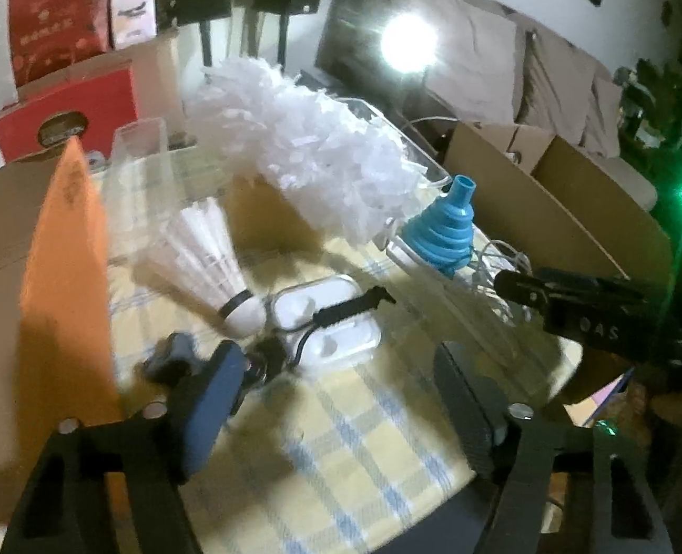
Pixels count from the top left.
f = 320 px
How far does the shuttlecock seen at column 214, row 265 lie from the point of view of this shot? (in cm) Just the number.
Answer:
18.0
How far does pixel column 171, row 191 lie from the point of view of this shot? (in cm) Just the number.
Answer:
27.6
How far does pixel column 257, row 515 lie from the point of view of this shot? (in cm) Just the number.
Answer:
13.0
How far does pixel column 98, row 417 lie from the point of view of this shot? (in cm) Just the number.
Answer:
11.3
